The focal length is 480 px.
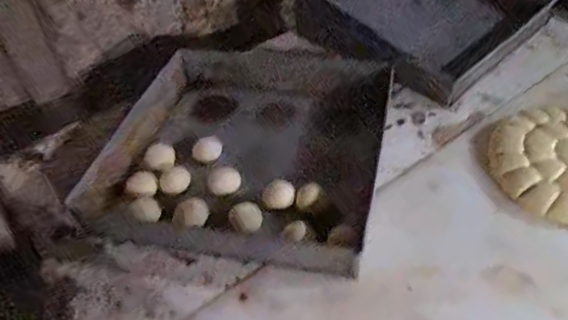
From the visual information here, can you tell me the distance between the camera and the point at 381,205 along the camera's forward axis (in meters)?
0.679

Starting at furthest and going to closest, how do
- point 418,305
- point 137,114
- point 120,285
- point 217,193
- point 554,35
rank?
1. point 554,35
2. point 137,114
3. point 217,193
4. point 120,285
5. point 418,305

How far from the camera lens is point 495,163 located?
2.335 ft

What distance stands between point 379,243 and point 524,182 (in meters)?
0.243

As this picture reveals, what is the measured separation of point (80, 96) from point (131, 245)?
23.3 centimetres

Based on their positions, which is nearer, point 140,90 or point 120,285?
point 120,285

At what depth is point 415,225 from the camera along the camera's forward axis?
0.664 metres

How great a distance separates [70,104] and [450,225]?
0.587 m

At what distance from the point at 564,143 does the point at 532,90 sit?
0.553 ft

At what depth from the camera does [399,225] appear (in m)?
0.664

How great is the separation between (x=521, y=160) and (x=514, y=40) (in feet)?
1.082

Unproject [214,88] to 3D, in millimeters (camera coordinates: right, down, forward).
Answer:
(-125, -129, 888)

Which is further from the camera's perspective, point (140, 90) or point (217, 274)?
point (140, 90)

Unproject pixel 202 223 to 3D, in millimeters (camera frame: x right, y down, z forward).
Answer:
(-115, 91, 690)

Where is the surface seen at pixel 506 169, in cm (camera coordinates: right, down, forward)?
(33.8, 1.4, 70.1)

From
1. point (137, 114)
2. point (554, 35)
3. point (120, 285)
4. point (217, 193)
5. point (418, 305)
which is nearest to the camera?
point (418, 305)

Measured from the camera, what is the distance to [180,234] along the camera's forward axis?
0.680m

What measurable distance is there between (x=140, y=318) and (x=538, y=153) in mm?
616

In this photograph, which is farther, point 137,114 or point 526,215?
point 137,114

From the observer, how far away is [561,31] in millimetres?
968

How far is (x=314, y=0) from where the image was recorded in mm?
1011

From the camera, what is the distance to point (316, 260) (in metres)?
0.623

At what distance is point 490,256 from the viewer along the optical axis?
2.037 ft
